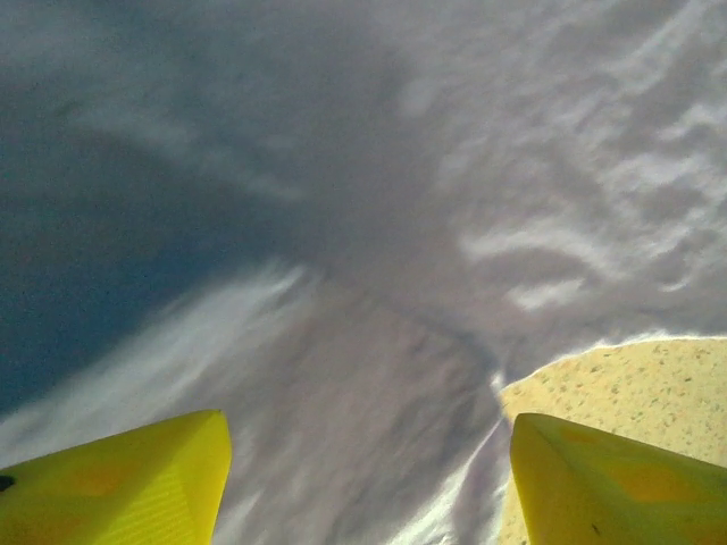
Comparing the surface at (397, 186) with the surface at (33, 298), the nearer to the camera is the surface at (33, 298).
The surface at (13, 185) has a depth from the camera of 9.9 cm.
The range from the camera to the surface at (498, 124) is 15.2 cm.
